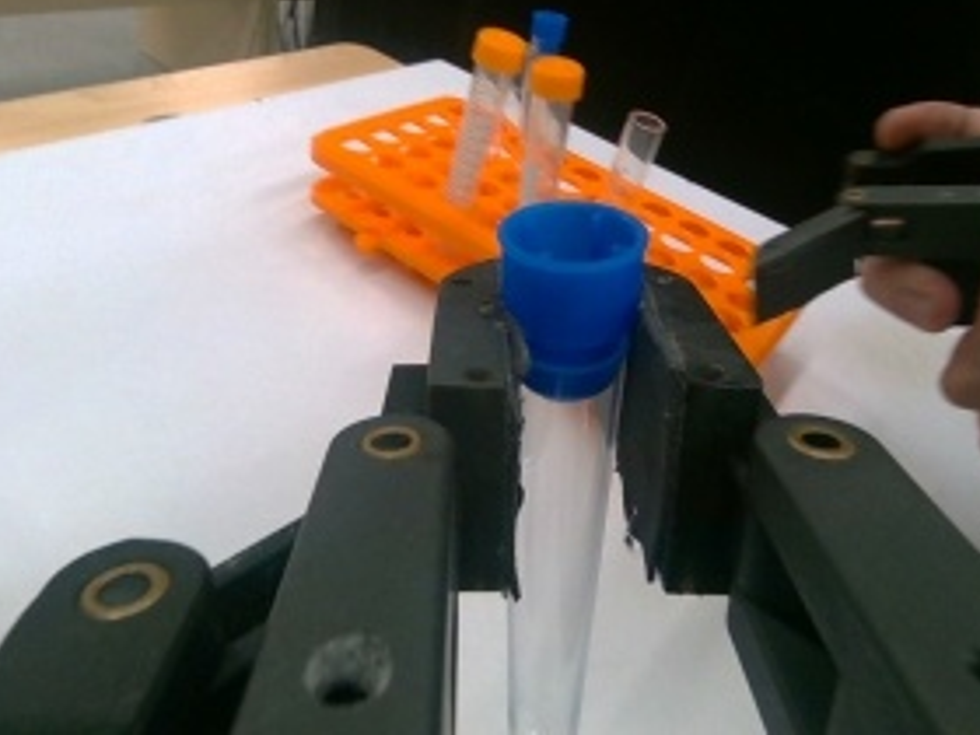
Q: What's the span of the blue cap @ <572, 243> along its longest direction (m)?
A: ~0.026 m
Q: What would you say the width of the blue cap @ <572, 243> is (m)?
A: ~0.016 m
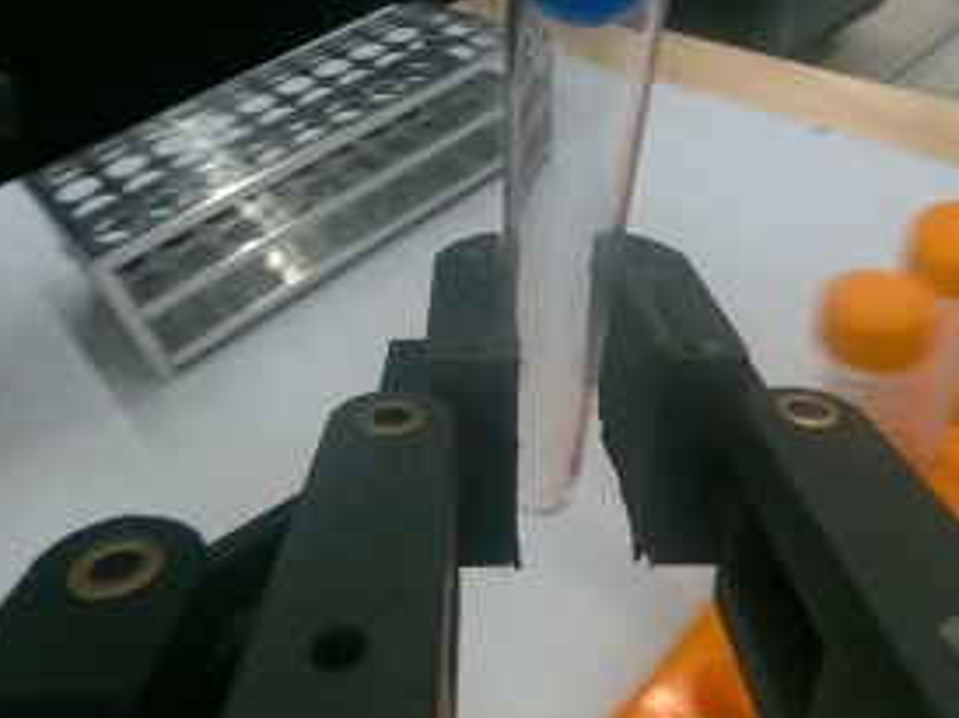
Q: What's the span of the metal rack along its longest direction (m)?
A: ~0.231 m
